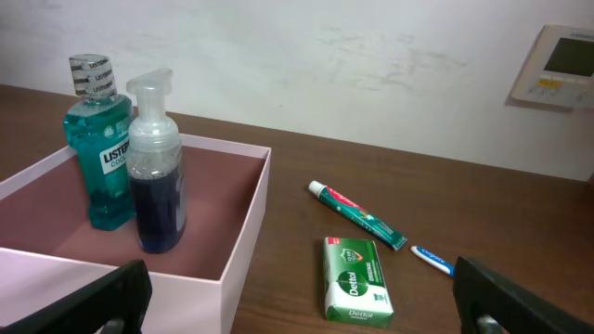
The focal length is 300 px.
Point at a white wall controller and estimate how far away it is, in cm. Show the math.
Position in the image: (555, 80)
Endpoints: (551, 104), (563, 26)
Span in the image = sqrt((563 - 551)^2 + (104 - 26)^2) = 79 px
Physical span ≈ 13.0 cm
Distance = focal length * physical span / span in the image = 300 * 13.0 / 79 = 49.4 cm
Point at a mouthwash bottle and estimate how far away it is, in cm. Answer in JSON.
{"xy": [97, 119], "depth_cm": 26.6}
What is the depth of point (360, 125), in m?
0.609
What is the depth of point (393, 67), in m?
0.547
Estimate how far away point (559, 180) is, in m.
0.603
